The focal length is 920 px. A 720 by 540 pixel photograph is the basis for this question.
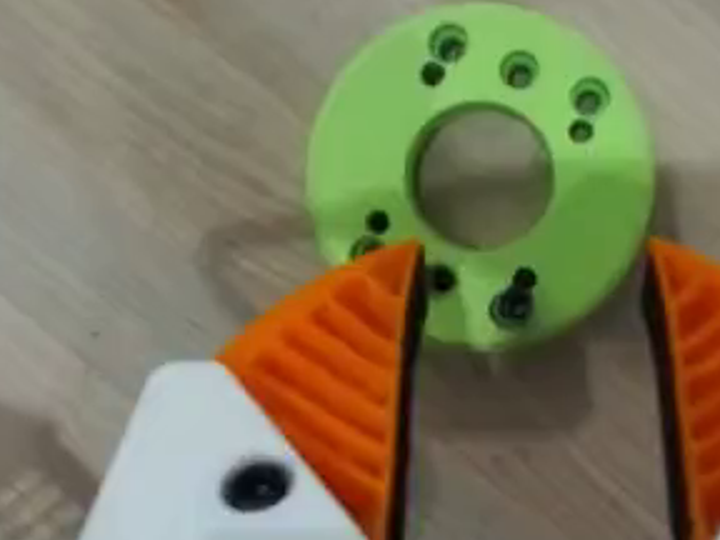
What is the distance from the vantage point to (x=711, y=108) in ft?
0.779

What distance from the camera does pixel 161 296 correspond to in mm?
266

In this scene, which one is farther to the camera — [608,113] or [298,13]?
[298,13]

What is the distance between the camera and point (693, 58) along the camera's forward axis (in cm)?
23.8

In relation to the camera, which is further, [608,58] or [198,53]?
[198,53]

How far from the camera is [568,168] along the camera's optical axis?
0.226 m

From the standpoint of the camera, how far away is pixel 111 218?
26.8cm

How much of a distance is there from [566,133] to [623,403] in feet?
0.251

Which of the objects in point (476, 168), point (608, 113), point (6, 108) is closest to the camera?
point (608, 113)

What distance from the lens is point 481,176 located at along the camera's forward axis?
24.8 centimetres

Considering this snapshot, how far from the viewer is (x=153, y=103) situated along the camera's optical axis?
0.869 feet

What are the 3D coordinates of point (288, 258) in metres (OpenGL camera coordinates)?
(-0.019, 0.003, -0.259)

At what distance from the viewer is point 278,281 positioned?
26.0cm

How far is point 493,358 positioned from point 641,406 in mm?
43

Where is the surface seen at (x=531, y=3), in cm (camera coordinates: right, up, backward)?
(4.7, 7.3, -24.5)

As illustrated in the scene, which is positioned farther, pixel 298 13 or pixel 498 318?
pixel 298 13

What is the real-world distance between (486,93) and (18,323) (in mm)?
145

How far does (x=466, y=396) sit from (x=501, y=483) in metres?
0.026

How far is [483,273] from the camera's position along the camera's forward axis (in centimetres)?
23.1

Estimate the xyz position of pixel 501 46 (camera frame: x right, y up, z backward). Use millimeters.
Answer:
(36, 57, -228)

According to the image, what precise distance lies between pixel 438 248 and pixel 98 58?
11.1cm

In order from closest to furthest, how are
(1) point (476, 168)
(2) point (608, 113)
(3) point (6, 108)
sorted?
(2) point (608, 113) → (1) point (476, 168) → (3) point (6, 108)
